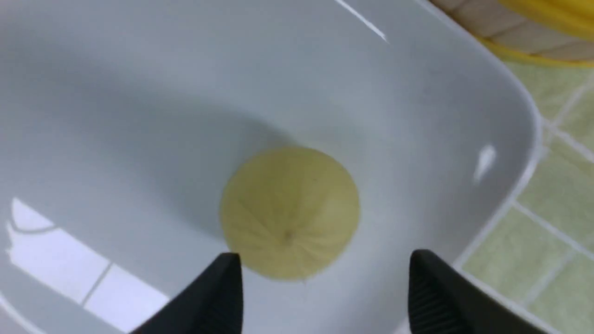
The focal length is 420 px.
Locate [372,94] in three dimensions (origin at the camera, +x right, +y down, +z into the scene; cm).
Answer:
(2.8, -3.3, 17.5)

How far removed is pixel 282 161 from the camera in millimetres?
149

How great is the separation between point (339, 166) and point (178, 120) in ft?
0.24

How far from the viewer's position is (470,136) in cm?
16.9

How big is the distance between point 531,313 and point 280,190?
0.14m

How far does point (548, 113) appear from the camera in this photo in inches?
7.22

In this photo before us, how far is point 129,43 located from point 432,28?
4.77 inches

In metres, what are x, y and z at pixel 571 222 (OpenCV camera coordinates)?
(0.120, 0.021, 0.190)

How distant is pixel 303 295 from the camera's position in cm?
19.4

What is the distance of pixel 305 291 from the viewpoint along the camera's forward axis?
0.19 m

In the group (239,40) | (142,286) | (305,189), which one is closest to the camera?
(305,189)

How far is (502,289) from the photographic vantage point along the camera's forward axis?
0.650 feet

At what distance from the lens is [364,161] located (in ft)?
0.60

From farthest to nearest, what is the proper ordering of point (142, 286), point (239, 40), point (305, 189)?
point (142, 286) → point (239, 40) → point (305, 189)

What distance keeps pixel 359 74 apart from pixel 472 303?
0.366 feet

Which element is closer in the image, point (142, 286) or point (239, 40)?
point (239, 40)

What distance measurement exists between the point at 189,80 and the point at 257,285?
9.5 cm

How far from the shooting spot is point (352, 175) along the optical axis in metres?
0.18

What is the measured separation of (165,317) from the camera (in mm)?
82

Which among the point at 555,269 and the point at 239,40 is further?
the point at 555,269

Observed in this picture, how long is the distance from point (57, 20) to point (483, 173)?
186mm

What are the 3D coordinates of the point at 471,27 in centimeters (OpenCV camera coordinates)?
(6.0, -5.3, 15.3)
